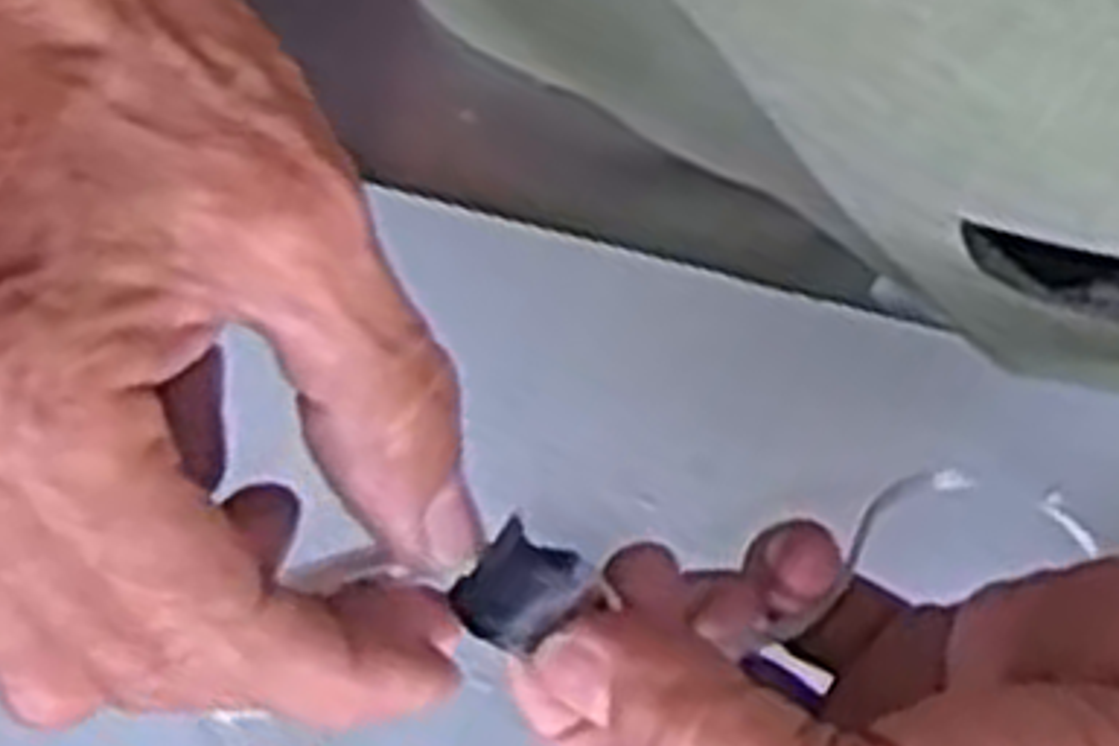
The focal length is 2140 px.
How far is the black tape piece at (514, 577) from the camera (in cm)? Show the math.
Edges: (568, 549), (487, 644)
Physical span ≈ 2.0 cm
Apparent span = √((568 - 487)² + (644 - 549)²) = 125 px
Distance from the camera = focal length · physical span / apparent span = 2140 · 2.0 / 125 = 34.2 cm
